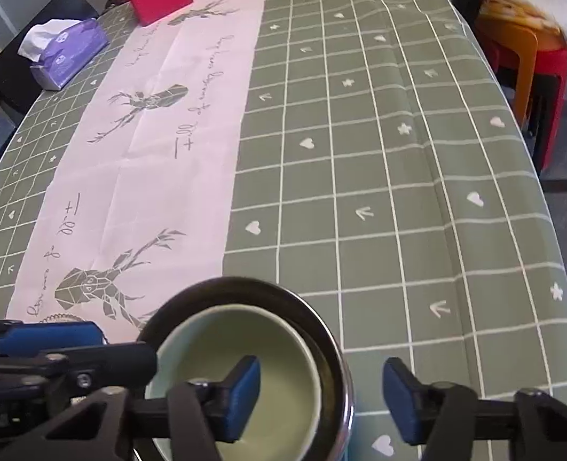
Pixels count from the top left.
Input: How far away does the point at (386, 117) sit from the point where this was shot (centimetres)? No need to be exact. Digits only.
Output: 40
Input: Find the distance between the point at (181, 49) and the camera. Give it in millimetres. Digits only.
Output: 608
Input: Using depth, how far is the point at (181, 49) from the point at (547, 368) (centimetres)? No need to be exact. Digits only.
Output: 66
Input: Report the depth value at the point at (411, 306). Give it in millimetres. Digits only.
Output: 285
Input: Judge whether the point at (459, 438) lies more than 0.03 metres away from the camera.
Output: yep
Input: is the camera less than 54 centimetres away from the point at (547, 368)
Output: yep
